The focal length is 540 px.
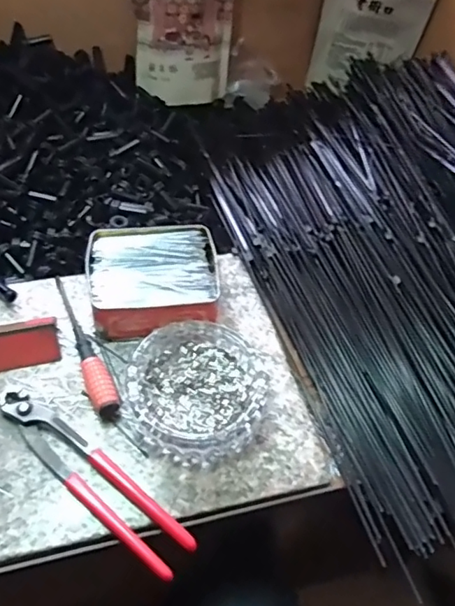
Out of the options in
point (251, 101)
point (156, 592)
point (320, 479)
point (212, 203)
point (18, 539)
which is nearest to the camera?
point (18, 539)

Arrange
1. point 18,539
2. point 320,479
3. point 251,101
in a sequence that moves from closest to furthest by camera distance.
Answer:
point 18,539 < point 320,479 < point 251,101

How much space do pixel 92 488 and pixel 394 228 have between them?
0.403 metres

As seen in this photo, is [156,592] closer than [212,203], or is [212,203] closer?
[212,203]

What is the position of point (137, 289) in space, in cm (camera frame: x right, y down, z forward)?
(-8.7, -1.3, 52.0)

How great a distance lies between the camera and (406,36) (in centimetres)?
76.0

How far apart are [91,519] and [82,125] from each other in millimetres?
470

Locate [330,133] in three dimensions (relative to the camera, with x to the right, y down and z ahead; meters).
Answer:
(0.132, -0.216, 0.690)

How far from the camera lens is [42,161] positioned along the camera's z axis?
60.1 cm

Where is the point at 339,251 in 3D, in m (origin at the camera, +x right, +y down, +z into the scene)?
(0.121, -0.056, 0.591)

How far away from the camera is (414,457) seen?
483mm

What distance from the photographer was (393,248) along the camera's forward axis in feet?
1.913

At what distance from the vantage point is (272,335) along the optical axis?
21.48 inches

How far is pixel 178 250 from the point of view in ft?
1.805

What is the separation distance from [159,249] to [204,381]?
145 mm

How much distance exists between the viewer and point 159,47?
699 mm

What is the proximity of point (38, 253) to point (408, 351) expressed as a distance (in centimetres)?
39.3

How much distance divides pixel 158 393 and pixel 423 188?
1.246 ft

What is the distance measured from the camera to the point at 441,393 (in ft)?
1.672

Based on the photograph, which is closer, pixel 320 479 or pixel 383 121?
pixel 320 479

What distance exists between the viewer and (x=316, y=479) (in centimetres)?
45.9

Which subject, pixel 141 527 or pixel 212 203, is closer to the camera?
pixel 141 527

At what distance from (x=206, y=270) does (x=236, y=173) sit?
0.592 feet
